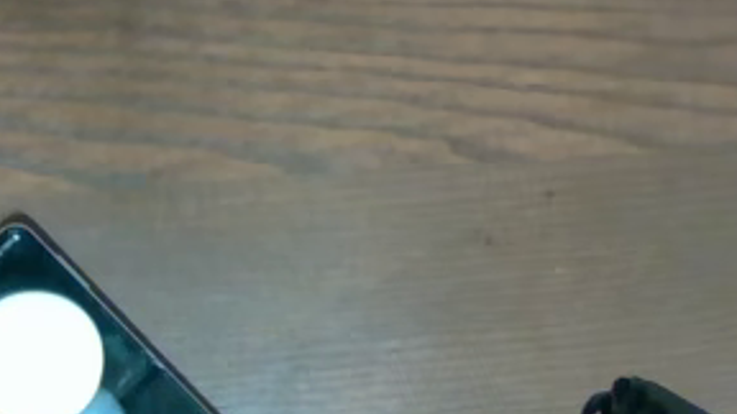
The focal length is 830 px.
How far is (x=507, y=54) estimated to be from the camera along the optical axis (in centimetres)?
40.7

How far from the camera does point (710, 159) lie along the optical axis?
0.441 m

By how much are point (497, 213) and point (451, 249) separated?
2.8 centimetres

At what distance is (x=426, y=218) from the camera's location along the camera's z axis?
0.390 m

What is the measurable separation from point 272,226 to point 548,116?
0.145 metres

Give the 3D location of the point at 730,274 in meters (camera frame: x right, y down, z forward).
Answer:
(0.174, 0.031, 0.442)

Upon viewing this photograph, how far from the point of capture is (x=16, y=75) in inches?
13.03

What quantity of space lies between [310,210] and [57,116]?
0.387ft

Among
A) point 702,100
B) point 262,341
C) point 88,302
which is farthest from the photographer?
point 702,100

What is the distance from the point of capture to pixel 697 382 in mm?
433

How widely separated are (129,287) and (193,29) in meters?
0.116

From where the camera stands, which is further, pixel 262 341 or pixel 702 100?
pixel 702 100

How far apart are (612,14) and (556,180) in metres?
0.089

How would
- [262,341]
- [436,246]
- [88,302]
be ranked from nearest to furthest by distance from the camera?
[88,302] < [262,341] < [436,246]

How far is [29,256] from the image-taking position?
32.5 cm

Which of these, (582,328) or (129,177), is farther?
(582,328)

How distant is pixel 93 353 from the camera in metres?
0.332

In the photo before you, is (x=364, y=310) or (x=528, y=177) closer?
(x=364, y=310)

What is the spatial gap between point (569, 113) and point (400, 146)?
0.088m

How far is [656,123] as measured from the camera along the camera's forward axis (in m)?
0.432

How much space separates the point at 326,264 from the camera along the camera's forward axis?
1.226 feet

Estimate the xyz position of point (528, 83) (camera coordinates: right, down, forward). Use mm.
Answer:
(75, -60, 410)

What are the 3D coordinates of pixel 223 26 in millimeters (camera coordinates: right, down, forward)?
(-65, -81, 362)
